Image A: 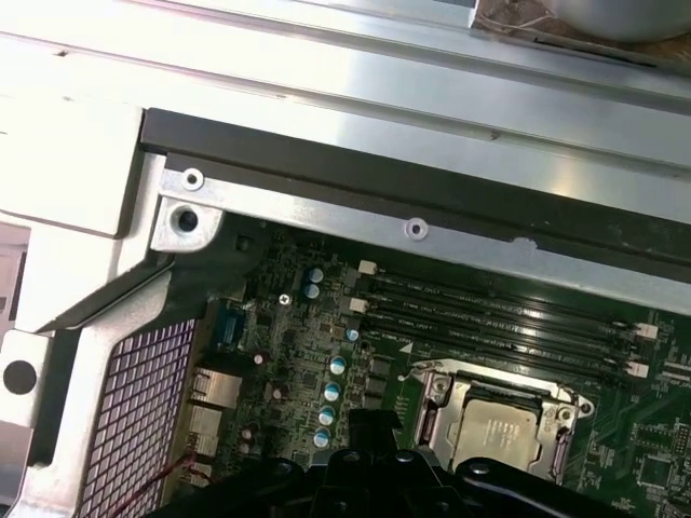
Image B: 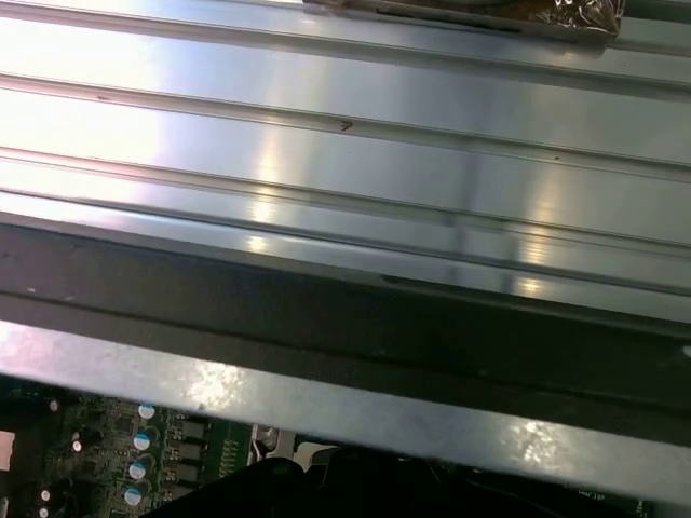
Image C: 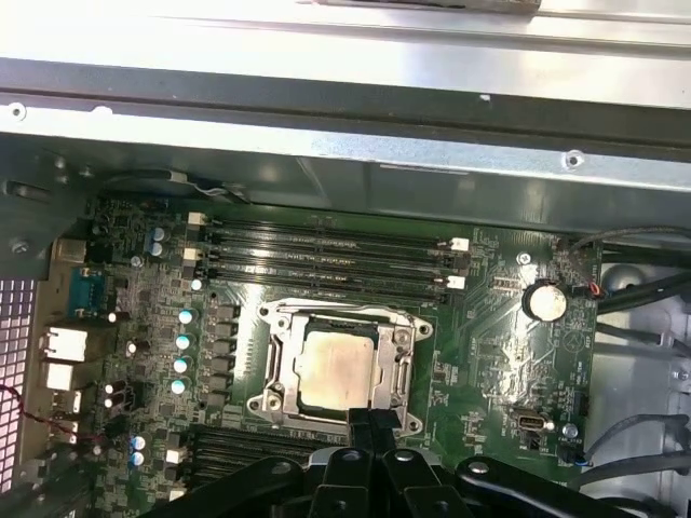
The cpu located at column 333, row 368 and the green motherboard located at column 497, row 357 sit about 95 mm from each other.
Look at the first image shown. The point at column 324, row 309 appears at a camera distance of 245 mm.
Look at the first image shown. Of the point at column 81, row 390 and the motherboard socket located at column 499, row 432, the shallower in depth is the point at column 81, row 390.
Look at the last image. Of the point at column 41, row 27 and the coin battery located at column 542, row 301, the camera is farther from the point at column 41, row 27.
